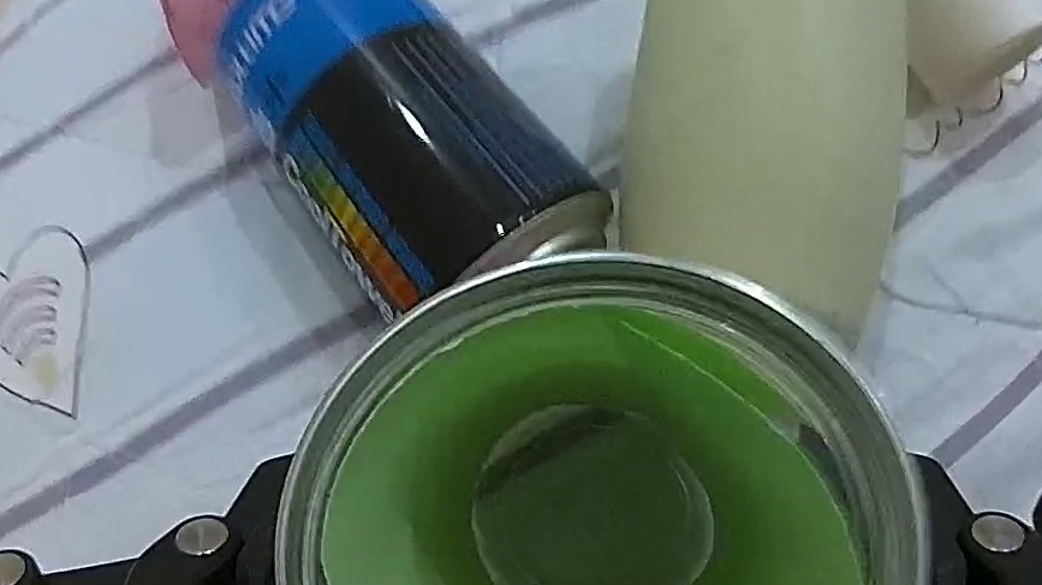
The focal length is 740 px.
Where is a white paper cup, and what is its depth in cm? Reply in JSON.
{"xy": [766, 96], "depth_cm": 16.5}
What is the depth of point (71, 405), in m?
0.18
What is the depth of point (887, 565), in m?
0.07
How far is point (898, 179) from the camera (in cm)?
17.3
